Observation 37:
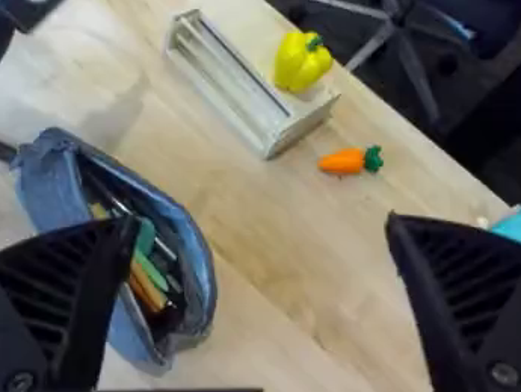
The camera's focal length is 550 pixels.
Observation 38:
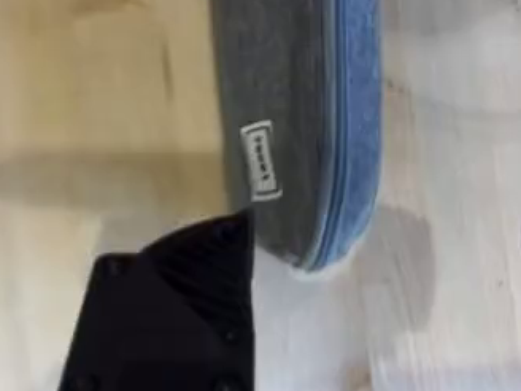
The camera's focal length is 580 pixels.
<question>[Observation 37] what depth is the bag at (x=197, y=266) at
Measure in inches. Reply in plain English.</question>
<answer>The range from the camera to the bag at (x=197, y=266) is 18.8in.</answer>
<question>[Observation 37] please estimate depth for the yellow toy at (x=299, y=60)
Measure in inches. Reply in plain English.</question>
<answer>The distance from the camera to the yellow toy at (x=299, y=60) is 22.5in.</answer>
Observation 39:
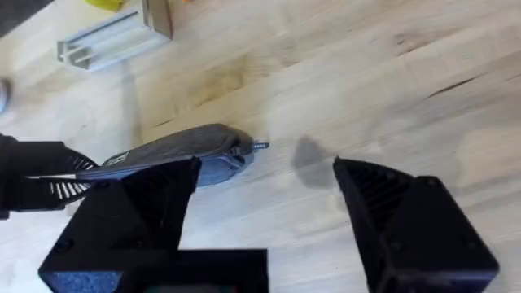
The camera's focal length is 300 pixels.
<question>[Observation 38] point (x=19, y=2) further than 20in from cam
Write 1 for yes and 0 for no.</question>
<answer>0</answer>
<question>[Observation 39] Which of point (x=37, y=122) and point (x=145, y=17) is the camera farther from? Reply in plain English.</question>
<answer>Of point (x=37, y=122) and point (x=145, y=17), the more remote from the camera is point (x=37, y=122).</answer>
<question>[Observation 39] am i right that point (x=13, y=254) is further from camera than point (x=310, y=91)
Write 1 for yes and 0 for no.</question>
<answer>1</answer>
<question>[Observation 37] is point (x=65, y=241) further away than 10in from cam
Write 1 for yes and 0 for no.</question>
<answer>0</answer>
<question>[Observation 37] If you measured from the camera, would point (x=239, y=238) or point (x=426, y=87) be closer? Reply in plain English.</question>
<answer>Of point (x=239, y=238) and point (x=426, y=87), the camera is closer to point (x=239, y=238).</answer>
